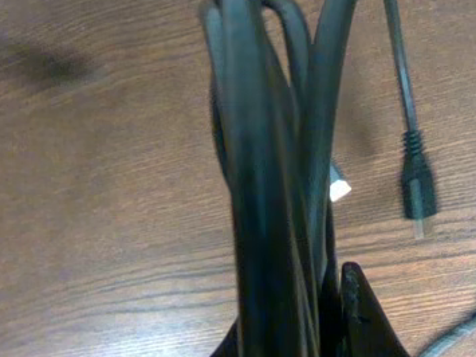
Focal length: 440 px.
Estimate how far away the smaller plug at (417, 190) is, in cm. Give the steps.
Real span ~ 6.6 cm
Endpoints: (411, 130), (423, 237)
Apparent span = sqrt((423 - 411)**2 + (237 - 130)**2) = 108 px
Distance from the camera = focal length * real span / apparent span = 440 * 6.6 / 108 = 26.9 cm
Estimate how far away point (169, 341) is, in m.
0.308
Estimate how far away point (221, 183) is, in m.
0.294
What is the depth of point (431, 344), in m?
0.268
